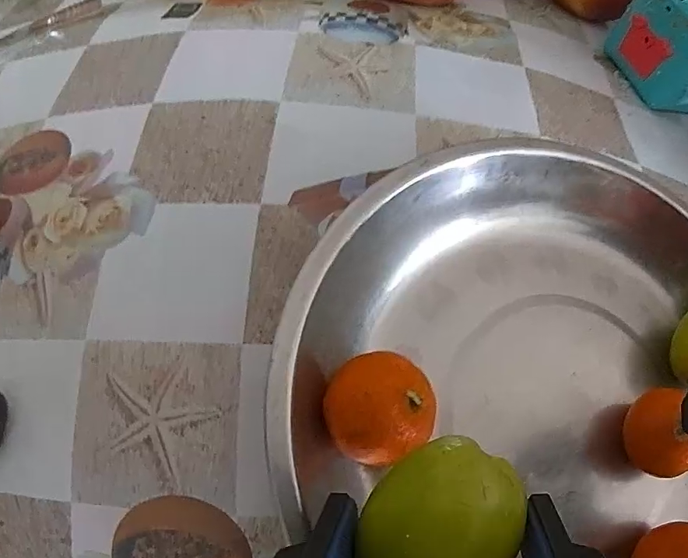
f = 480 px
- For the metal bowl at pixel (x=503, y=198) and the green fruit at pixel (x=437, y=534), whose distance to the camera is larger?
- The metal bowl
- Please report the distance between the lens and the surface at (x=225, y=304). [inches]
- 7.0in
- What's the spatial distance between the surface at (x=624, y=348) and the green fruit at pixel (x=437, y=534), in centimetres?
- 14.4cm
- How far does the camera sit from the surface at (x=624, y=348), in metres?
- 0.183m
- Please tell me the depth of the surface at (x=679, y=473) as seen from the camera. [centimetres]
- 13.8cm
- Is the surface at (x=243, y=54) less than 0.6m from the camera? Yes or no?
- Yes
